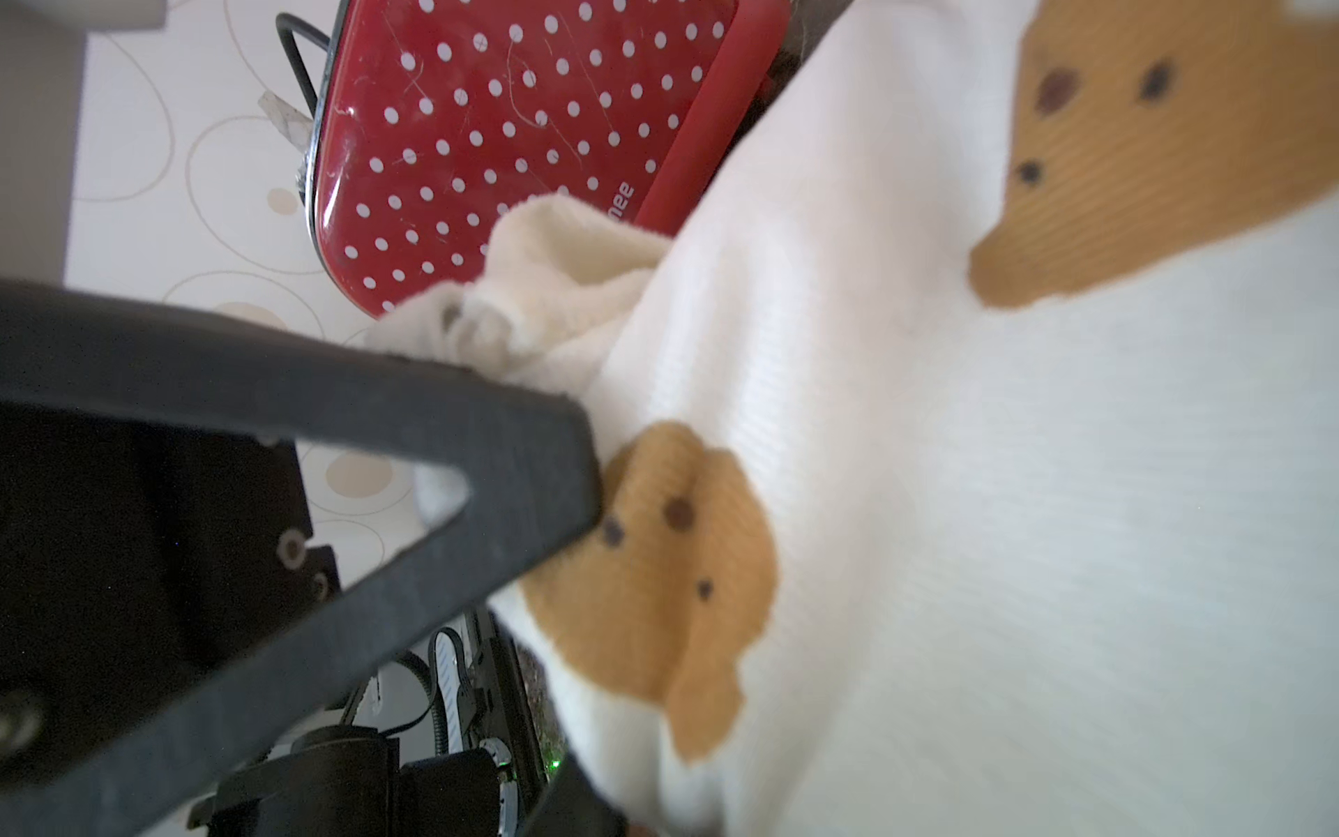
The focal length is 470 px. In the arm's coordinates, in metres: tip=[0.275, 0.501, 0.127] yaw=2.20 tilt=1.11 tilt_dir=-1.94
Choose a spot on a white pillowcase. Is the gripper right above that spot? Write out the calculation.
White pillowcase: pixel (1014, 508)
Going straight down, the gripper lands at: (667, 684)
Gap right in the picture ≈ 0.066 m
Gap up in the picture ≈ 0.023 m
Picture right, in the arm's axes = (cos(yaw), sin(yaw)) = (cos(2.20), sin(2.20)) = (-0.589, 0.808)
Picture up, in the arm's axes = (-sin(yaw), cos(yaw)) = (-0.808, -0.589)
Move = gap right · picture right + gap up · picture up = 0.066 · (-0.589, 0.808) + 0.023 · (-0.808, -0.589) = (-0.057, 0.040) m
New position = tip + move = (0.275, 0.501) + (-0.057, 0.040) = (0.218, 0.541) m
Length of the move = √((-0.057)² + 0.040²) = 0.070 m
Lined up (within 0.02 m)? 0.070 ≥ 0.02, so no
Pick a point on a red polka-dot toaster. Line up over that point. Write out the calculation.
Red polka-dot toaster: pixel (507, 130)
Going straight down, the gripper lands at: (667, 684)
Gap right in the picture ≈ -0.101 m
Gap up in the picture ≈ 0.226 m
Picture right, in the arm's axes = (cos(yaw), sin(yaw)) = (cos(2.20), sin(2.20)) = (-0.589, 0.808)
Picture up, in the arm's axes = (-sin(yaw), cos(yaw)) = (-0.808, -0.589)
Move = gap right · picture right + gap up · picture up = -0.101 · (-0.589, 0.808) + 0.226 · (-0.808, -0.589) = (-0.123, -0.215) m
New position = tip + move = (0.275, 0.501) + (-0.123, -0.215) = (0.152, 0.286) m
Length of the move = √((-0.123)² + (-0.215)²) = 0.248 m
Lined up already (within 0.02 m)? 0.248 ≥ 0.02, so no
